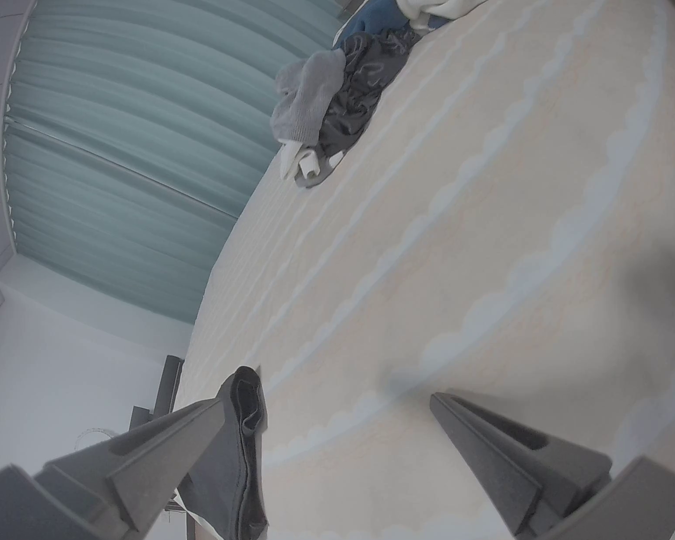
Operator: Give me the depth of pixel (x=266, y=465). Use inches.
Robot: 6.6in
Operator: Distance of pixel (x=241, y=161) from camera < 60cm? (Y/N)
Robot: N
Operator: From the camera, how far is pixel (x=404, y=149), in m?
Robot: 0.200m
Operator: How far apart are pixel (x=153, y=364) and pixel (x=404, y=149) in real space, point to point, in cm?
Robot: 288.4cm
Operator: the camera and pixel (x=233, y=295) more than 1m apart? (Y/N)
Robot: N
